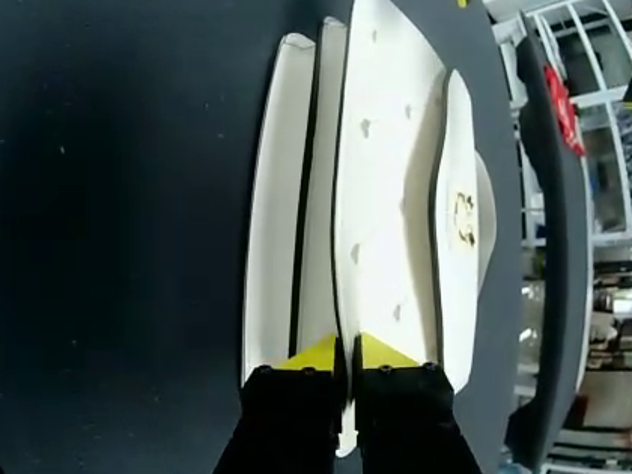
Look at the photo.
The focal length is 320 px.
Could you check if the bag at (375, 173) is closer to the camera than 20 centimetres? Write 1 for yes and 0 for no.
1

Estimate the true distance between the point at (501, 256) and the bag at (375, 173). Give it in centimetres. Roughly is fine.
29 centimetres

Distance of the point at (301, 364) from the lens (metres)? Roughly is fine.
0.09 metres

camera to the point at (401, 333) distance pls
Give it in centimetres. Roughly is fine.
13 centimetres

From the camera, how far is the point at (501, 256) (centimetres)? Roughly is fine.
33 centimetres

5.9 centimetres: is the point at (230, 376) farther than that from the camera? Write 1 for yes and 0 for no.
1

